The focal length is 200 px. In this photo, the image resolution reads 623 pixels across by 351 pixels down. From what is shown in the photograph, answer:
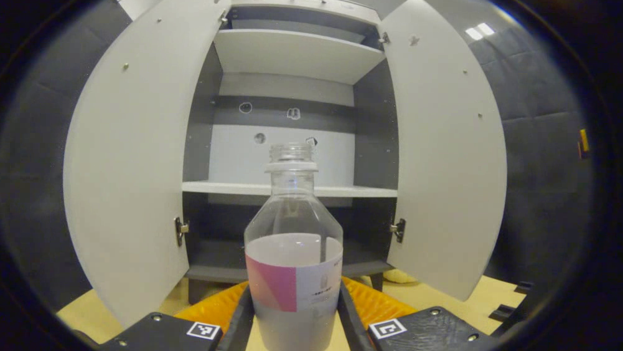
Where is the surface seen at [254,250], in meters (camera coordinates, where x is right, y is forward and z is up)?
(-0.030, 0.098, -0.046)

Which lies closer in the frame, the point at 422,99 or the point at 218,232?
the point at 422,99

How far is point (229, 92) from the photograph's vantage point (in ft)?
2.05

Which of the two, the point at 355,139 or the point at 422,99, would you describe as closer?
the point at 422,99

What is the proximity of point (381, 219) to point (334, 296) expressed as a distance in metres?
0.44

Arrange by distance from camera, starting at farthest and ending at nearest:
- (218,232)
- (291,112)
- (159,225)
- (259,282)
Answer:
(291,112) → (218,232) → (159,225) → (259,282)

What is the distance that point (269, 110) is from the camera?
2.186 feet

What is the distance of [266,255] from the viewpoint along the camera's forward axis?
0.09 metres

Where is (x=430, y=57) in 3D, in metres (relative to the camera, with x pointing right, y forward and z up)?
(0.293, 0.324, 0.312)

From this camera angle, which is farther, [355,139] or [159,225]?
[355,139]

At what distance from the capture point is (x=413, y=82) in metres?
0.40

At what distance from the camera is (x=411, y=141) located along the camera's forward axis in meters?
0.43

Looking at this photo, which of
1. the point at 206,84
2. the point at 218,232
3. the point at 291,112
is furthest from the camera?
the point at 291,112

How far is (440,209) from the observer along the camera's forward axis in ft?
1.06

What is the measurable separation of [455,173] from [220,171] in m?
0.66

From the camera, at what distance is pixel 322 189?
38.3 centimetres

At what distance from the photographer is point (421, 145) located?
1.291 ft

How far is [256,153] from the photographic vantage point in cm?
65.7

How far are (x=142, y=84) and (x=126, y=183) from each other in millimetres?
151

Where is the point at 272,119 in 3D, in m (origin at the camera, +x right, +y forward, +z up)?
(-0.135, 0.670, 0.227)

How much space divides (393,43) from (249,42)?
1.440 feet

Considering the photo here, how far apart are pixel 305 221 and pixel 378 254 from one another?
479 mm

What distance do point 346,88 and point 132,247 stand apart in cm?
87.8
